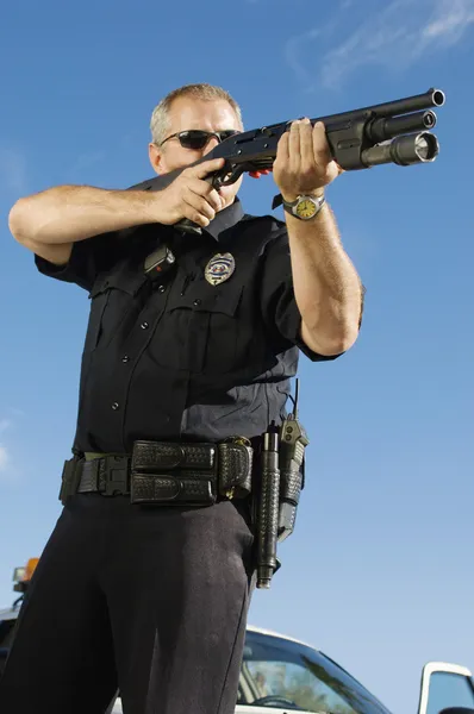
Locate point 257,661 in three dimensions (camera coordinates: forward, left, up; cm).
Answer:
(522, -12, -170)

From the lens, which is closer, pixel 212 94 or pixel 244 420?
pixel 244 420

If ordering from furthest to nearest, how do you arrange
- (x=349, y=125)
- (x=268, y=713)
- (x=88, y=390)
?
(x=268, y=713) > (x=88, y=390) > (x=349, y=125)

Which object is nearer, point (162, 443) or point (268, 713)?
point (162, 443)

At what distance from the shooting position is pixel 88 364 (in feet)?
10.5

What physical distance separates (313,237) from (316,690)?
136 inches

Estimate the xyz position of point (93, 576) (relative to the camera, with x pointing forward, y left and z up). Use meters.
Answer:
(2.82, 0.43, -0.66)

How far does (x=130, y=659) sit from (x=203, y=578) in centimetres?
31

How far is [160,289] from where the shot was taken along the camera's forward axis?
315cm

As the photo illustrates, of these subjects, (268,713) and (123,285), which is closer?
(123,285)

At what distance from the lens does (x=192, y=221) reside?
10.1 feet

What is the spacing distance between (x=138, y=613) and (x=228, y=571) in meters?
0.28

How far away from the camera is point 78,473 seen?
3023 mm

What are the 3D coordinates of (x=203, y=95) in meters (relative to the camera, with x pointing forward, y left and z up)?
(3.48, 0.13, 0.97)

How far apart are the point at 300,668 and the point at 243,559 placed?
2.83 m

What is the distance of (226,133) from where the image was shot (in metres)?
3.39

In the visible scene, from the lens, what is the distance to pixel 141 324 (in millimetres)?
3088

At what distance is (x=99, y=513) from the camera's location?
9.40 feet

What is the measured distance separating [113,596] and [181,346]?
2.58 feet

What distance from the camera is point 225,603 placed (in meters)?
2.66

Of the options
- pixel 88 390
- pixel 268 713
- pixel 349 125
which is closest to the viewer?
pixel 349 125

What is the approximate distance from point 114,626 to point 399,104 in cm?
170

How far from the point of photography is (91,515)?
9.45 feet
